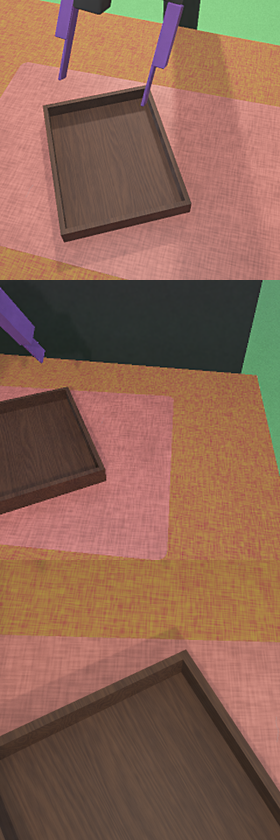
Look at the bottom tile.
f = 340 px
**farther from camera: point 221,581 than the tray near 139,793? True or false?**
True

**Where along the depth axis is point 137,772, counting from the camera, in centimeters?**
25.8 cm

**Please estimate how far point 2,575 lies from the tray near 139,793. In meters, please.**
0.233 m

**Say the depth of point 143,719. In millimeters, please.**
273 mm

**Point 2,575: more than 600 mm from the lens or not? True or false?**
False

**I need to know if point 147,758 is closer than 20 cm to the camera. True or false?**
False

